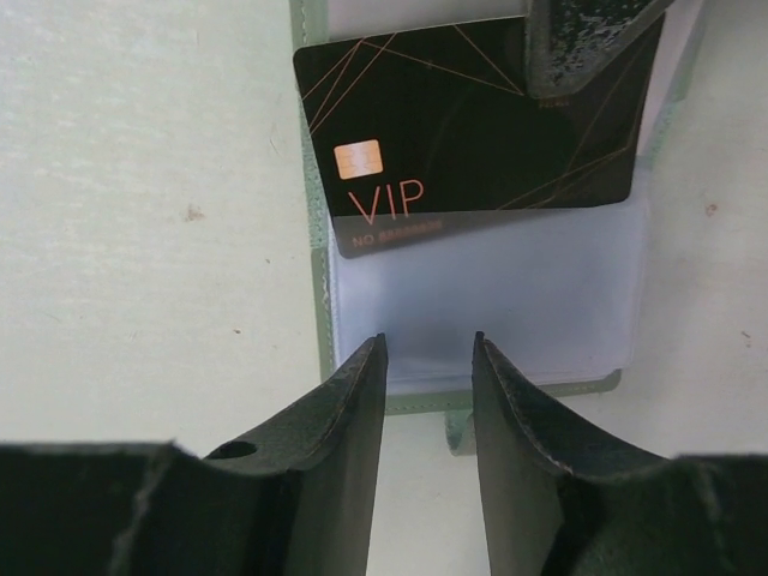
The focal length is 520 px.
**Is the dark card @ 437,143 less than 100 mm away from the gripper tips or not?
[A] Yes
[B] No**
A

